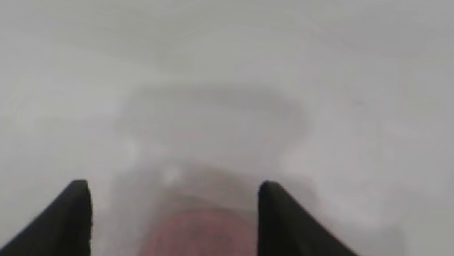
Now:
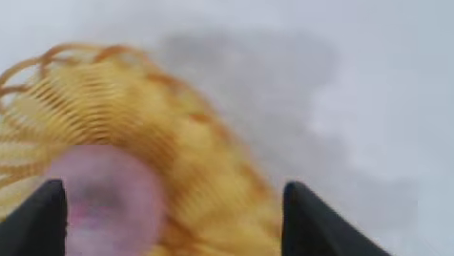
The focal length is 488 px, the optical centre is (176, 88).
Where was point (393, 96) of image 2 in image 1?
[380, 187]
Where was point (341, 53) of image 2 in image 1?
[313, 141]
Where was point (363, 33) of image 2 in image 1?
[336, 116]
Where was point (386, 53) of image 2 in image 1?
[365, 136]
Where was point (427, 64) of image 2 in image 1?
[415, 146]
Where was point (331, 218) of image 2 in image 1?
on the gripper
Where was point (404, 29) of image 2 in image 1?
[382, 106]
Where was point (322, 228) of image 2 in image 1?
on the gripper
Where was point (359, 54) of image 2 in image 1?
[334, 141]
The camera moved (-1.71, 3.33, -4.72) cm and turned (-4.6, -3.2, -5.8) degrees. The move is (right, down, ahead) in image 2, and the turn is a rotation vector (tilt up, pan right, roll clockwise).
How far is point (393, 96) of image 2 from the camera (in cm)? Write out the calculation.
In image 1: (380, 187)
Lens distortion: small
With the camera's turn undone = (380, 187) rotated by (4.6, 3.2, 5.8) degrees = (400, 170)
Disparity in y = 170 − 96 = 74 px
Pixels from centre = 170 − 88 = 82 px
Depth = (focal length × move down − pixels from centre × move ahead) / disparity = (488 × 3.33 − 82 × (-4.72)) / 74 = (1625.04 − (-387.04)) / 74 = 2012.08 / 74 = 27.2 cm
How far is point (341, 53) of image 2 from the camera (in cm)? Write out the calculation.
In image 1: (313, 141)
Lens distortion: small
With the camera's turn undone = (313, 141) rotated by (4.6, 3.2, 5.8) degrees = (338, 117)
Disparity in y = 117 − 53 = 64 px
Pixels from centre = 117 − 88 = 29 px
Depth = (focal length × move down − pixels from centre × move ahead) / disparity = (488 × 3.33 − 29 × (-4.72)) / 64 = (1625.04 − (-136.88)) / 64 = 1761.92 / 64 = 27.5 cm
